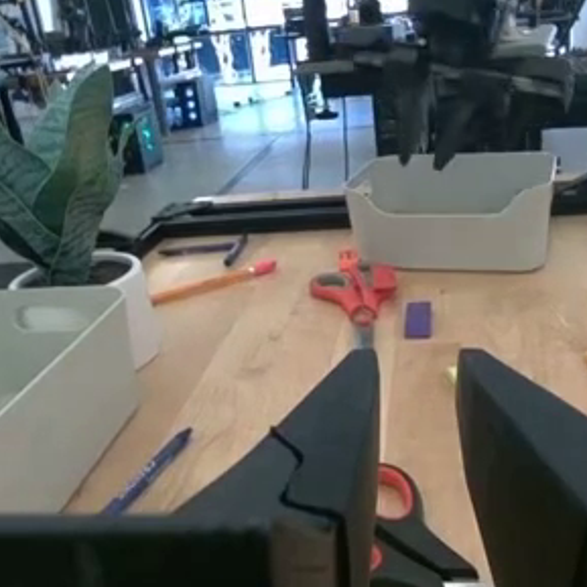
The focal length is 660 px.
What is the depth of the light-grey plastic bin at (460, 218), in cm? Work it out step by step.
Actual size ≈ 17.5 cm
Opposite edges: (350, 212), (549, 212)
Apparent size = 549 - 350 = 199 px
Distance = focal length × actual size / apparent size = 660 × 17.5 / 199 = 58.0 cm
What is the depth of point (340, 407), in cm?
8.2
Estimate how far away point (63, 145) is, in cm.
43.6
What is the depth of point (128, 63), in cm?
418.1
